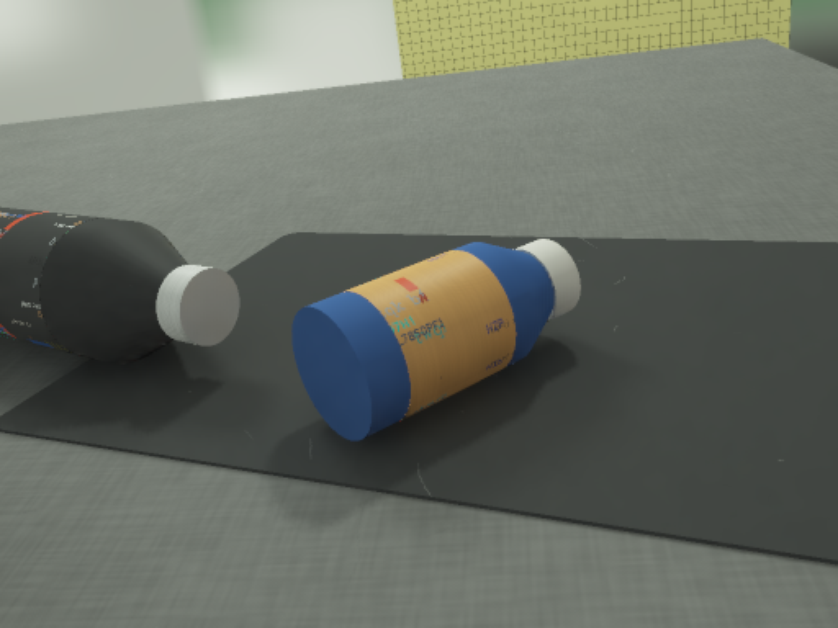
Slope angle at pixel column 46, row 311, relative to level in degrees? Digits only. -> 85
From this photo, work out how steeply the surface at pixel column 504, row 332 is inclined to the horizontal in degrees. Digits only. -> 89
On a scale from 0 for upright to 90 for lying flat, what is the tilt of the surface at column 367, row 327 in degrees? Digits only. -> 51
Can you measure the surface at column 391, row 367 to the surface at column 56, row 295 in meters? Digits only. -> 0.15
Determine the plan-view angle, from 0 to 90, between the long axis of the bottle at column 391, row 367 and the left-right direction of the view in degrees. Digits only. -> 38
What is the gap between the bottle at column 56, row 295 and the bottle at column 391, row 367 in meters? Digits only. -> 0.05
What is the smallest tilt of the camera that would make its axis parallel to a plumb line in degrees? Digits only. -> 67
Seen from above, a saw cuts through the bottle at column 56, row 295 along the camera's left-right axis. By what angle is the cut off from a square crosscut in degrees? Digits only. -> 53
